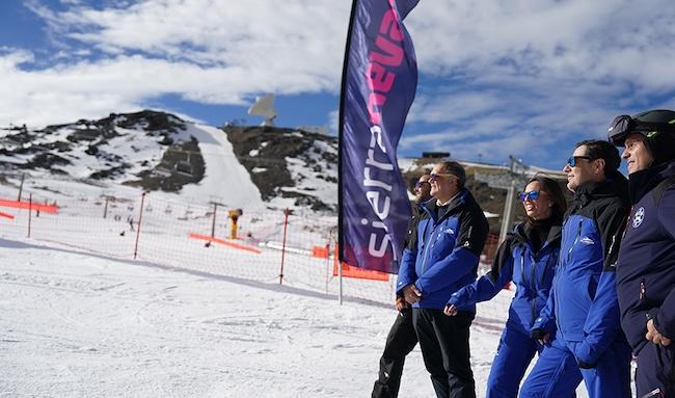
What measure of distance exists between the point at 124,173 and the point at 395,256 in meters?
61.2

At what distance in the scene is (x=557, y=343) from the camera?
267 centimetres

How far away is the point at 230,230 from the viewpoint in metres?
27.3

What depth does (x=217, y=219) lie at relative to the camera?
33.0m

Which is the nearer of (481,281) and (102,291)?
(481,281)

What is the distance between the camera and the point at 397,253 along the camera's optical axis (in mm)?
6473

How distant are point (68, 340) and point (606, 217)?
4.28 m

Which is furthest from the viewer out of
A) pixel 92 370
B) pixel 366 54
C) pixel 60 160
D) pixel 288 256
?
pixel 60 160

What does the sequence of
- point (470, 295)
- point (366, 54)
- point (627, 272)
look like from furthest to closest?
point (366, 54) > point (470, 295) > point (627, 272)

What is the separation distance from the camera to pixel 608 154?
2.66m

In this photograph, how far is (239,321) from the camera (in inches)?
235

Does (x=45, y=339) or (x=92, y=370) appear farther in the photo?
(x=45, y=339)

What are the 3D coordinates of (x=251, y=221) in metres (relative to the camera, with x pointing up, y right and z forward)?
(-1.41, -5.29, 31.75)

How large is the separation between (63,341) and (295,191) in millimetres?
56004

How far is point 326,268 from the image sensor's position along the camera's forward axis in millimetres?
13617

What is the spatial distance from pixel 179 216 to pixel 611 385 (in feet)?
107

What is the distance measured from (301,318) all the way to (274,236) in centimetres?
2002

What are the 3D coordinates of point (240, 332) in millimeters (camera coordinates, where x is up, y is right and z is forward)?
(-1424, -1041, 5516)

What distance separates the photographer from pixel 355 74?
262 inches

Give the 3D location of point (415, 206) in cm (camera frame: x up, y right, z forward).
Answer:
(-5, 58, 378)

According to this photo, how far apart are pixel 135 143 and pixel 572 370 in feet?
266

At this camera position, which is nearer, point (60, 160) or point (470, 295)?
point (470, 295)

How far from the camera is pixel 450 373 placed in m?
3.06
